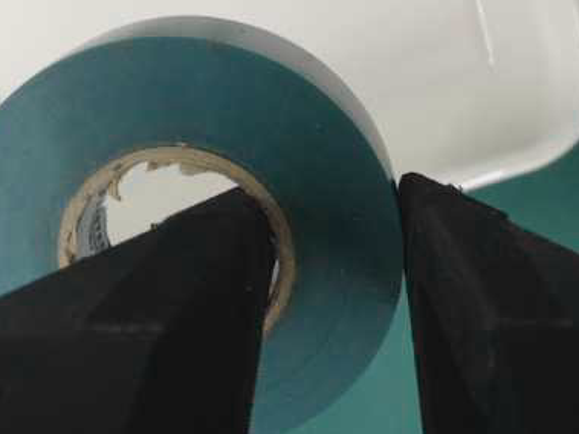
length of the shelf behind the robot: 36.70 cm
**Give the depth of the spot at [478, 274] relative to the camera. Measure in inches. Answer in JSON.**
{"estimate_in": 4.2}

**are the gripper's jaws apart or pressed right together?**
they're apart, with one side of the roll between them.

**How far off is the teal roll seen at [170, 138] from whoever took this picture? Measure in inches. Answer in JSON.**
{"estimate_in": 5.5}

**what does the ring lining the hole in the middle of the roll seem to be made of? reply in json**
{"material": "cardboard"}

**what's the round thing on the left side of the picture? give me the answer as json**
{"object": "roll of tape"}

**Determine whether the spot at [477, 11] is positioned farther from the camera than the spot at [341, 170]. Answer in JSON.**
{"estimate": true}

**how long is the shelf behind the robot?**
36.70 cm

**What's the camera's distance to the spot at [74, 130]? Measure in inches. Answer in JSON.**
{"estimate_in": 5.5}

